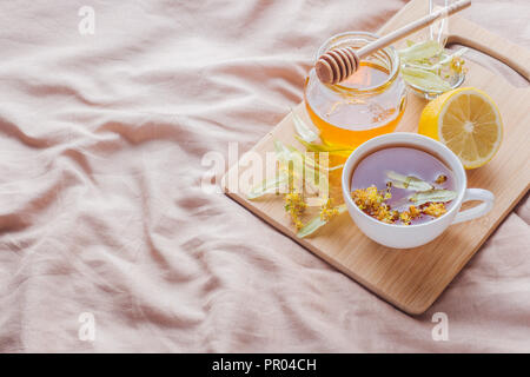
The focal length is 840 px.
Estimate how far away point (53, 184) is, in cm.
69.9
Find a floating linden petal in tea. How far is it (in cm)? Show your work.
Location: (408, 182)
Edge pixels: (386, 176), (432, 187)
Size in pixels = sqrt((432 - 386)^2 + (187 - 176)^2) = 47 px
Real size: about 3.6 cm
Depth = focal length * real size / size in pixels = 840 * 3.6 / 47 = 64.3 cm
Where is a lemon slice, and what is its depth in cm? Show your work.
Location: (464, 125)
Edge pixels: (429, 103), (498, 147)
Size in pixels = sqrt((498 - 429)^2 + (147 - 103)^2) = 82 px
Real size: about 6.6 cm
Depth = focal length * real size / size in pixels = 840 * 6.6 / 82 = 67.6 cm
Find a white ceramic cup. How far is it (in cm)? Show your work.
Location: (418, 229)
Edge pixels: (342, 183), (492, 205)
Size in pixels = sqrt((492 - 342)^2 + (205 - 183)^2) = 152 px
Real size: about 11.3 cm
Depth = focal length * real size / size in pixels = 840 * 11.3 / 152 = 62.4 cm
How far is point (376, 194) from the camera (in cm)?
63.4
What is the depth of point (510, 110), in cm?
71.8
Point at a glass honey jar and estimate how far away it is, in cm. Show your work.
Location: (357, 96)
Edge pixels: (329, 144), (386, 47)
Size in pixels = sqrt((386 - 329)^2 + (144 - 47)^2) = 113 px
Real size: about 9.1 cm
Depth = focal length * real size / size in pixels = 840 * 9.1 / 113 = 67.6 cm
